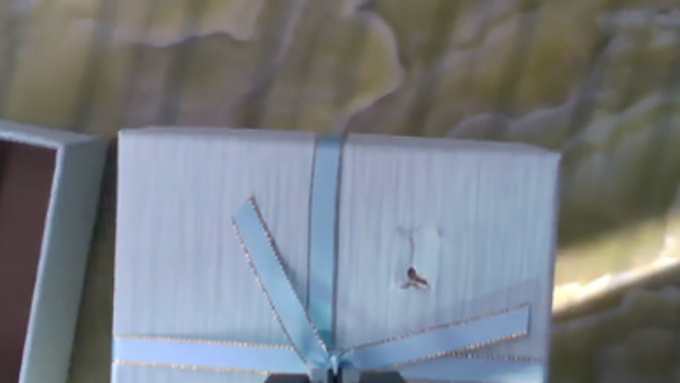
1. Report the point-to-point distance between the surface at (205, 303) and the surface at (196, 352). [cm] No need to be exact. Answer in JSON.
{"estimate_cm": 1}
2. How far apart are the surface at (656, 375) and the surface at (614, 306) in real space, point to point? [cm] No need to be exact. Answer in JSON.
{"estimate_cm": 4}
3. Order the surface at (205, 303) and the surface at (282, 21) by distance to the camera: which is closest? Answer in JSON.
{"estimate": "surface at (205, 303)"}
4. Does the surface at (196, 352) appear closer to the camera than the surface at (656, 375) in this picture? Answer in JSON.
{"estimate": true}
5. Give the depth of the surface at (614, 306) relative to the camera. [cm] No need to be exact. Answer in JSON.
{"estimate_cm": 39}
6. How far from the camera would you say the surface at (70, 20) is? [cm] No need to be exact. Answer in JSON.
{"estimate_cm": 36}
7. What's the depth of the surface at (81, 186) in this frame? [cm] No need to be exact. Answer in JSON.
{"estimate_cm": 33}
